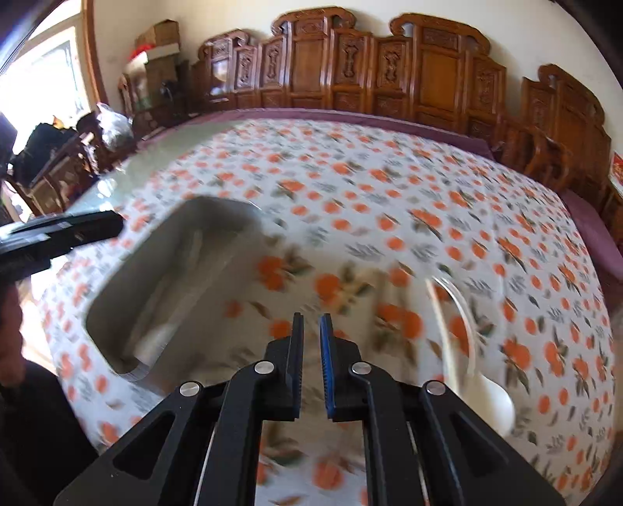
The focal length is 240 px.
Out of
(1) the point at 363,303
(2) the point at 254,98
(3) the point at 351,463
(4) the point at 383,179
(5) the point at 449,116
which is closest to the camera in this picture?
(3) the point at 351,463

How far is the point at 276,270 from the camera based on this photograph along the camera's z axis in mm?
251

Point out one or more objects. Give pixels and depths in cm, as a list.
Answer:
- white spoon (493,401): 13.4 cm
- tray (129,296): 21.2 cm

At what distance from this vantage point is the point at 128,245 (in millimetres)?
302

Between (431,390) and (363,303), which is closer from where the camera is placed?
(431,390)

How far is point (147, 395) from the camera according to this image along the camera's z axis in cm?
15.9

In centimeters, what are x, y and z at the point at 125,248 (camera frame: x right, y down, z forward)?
(-29.1, -2.2, 29.6)

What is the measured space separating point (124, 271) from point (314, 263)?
21.3cm

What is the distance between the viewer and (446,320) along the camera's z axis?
7.80 inches

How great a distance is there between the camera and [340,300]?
0.728 feet

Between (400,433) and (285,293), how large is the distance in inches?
7.44

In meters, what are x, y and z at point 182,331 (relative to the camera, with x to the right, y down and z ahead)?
(-0.098, 0.053, 0.160)

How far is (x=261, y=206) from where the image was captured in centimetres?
32.9

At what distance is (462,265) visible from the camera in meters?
0.238

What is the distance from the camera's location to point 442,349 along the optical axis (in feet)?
0.589

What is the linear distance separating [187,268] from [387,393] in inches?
10.13

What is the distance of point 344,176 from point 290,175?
8.9cm

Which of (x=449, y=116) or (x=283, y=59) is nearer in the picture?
(x=449, y=116)
